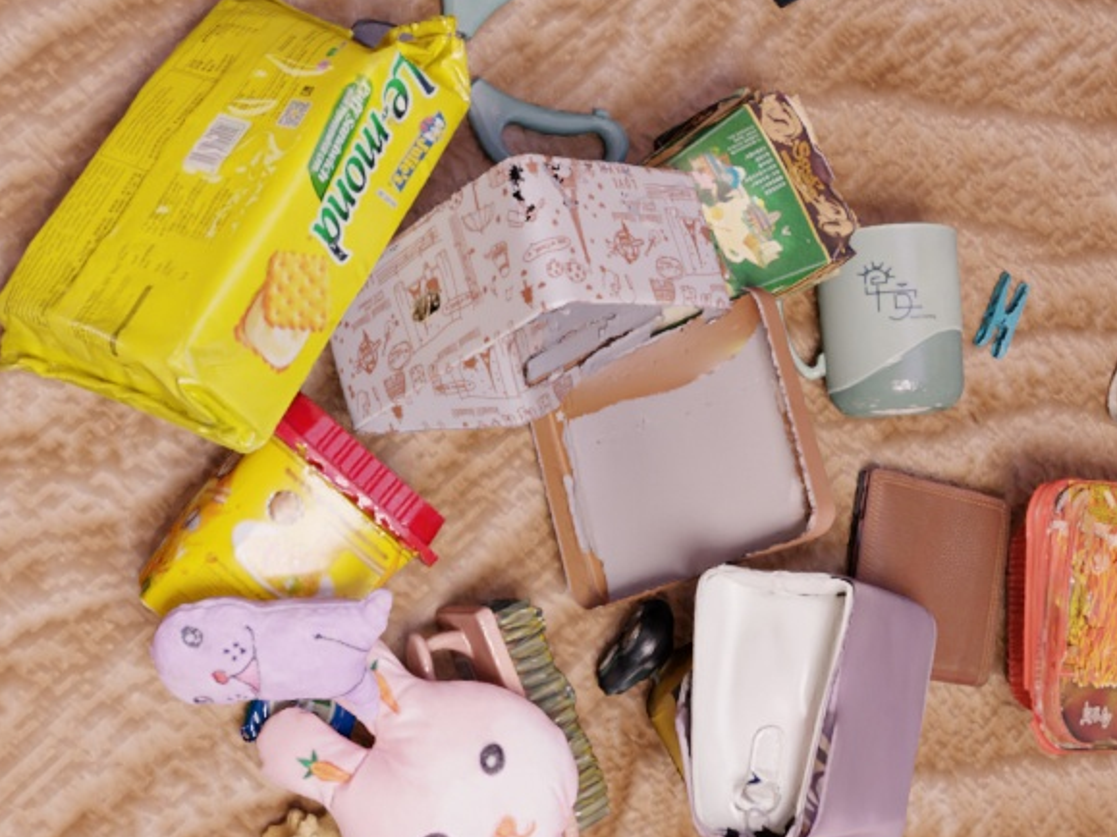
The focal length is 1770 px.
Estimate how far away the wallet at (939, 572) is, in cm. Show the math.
Opposite edges: (932, 480), (933, 680)
True span ≈ 12.2 cm
Span in pixels = √((933 - 932)² + (680 - 480)²) = 200 px
Distance from the camera = focal length · true span / span in pixels = 1770 · 12.2 / 200 = 108.0 cm
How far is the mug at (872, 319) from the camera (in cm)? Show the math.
Opposite edges: (885, 223), (884, 416)
True span ≈ 11.4 cm
Span in pixels = √((885 - 884)² + (416 - 223)²) = 193 px
Distance from the camera = focal length · true span / span in pixels = 1770 · 11.4 / 193 = 104.5 cm
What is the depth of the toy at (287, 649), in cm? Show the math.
Opposite edges: (151, 647), (374, 657)
True span ≈ 10.4 cm
Span in pixels = √((374 - 151)² + (657 - 647)²) = 223 px
Distance from the camera = focal length · true span / span in pixels = 1770 · 10.4 / 223 = 82.5 cm
